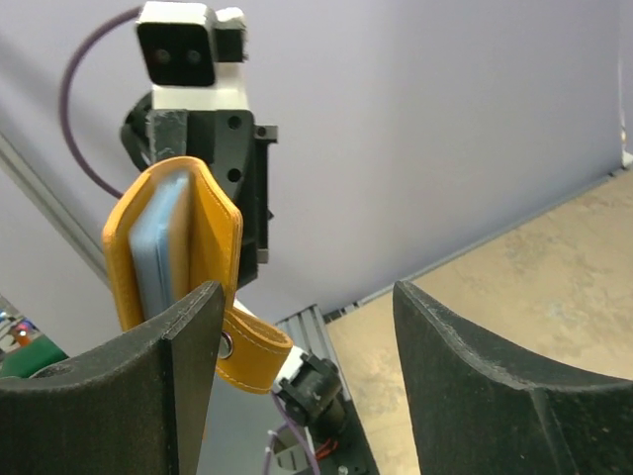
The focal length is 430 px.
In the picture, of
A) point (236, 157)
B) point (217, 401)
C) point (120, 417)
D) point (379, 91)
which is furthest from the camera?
point (217, 401)

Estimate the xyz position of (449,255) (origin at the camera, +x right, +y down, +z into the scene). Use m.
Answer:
(0.280, 0.039, 0.907)

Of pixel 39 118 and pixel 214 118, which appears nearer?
pixel 214 118

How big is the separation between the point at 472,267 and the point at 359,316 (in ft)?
0.790

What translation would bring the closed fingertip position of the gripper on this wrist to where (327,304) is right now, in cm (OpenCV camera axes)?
(2.8, 12.8, 78.9)

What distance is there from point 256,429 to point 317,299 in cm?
29.6

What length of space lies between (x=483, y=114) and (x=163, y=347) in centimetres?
84.1

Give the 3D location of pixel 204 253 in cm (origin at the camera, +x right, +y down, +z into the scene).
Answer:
(-4.4, 0.6, 16.6)

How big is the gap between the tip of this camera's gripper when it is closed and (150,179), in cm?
7.3

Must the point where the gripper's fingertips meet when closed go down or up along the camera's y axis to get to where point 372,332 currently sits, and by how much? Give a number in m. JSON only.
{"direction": "down", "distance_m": 0.162}

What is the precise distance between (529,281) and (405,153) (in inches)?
12.60

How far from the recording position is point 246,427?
29.64 inches

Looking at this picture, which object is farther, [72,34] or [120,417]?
[72,34]

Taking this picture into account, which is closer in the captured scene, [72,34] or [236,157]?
[236,157]

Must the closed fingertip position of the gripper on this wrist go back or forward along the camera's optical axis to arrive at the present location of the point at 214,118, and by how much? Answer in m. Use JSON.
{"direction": "forward", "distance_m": 0.103}

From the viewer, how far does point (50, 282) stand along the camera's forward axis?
34.82 inches

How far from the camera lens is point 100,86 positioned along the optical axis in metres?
0.655

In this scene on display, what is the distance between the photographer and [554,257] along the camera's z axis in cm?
77.2

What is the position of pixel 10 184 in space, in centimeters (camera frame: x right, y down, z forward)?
(-55.1, -9.5, 76.2)

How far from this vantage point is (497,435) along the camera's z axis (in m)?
0.067

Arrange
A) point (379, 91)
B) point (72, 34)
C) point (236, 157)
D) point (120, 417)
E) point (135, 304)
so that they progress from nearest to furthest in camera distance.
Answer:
point (120, 417) → point (135, 304) → point (236, 157) → point (72, 34) → point (379, 91)

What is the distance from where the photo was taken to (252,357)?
7.70 inches

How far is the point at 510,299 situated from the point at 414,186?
0.901 feet

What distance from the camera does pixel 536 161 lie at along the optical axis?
0.883 metres

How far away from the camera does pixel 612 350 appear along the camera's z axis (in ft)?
1.956

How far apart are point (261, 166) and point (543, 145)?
0.782 meters

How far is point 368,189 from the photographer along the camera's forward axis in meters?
0.834
